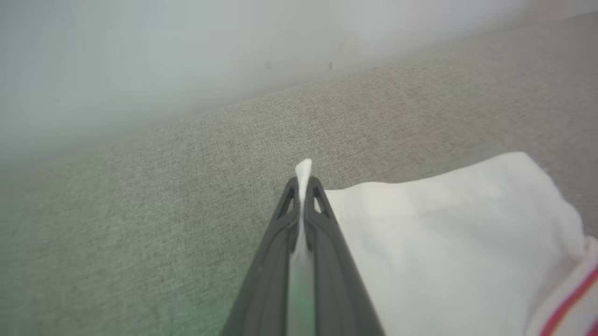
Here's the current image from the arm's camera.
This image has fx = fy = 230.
Measured from the camera, the spot at pixel (157, 33) is twenty-one centimetres away.
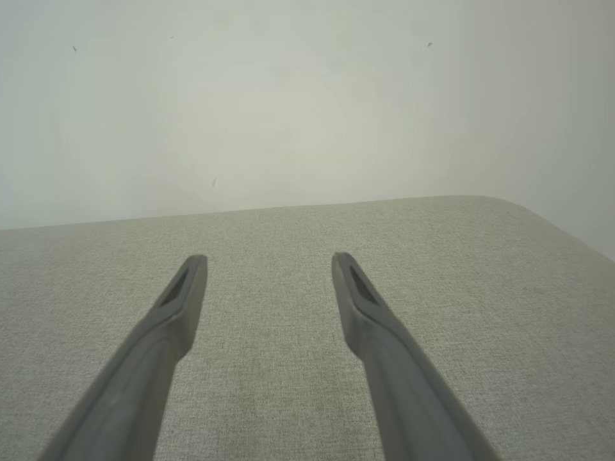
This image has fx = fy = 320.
Measured from the camera, the spot at pixel (274, 415) is eighteen centimetres away.
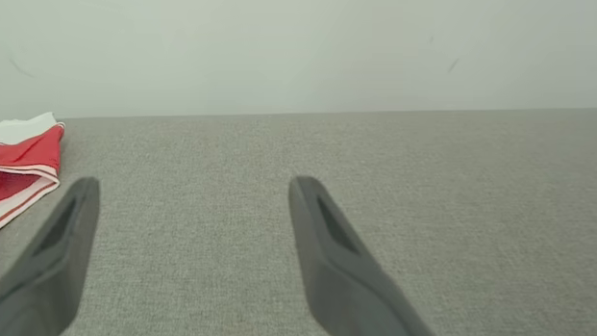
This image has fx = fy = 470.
Measured from the camera, the spot at pixel (201, 26) is sixty centimetres away.
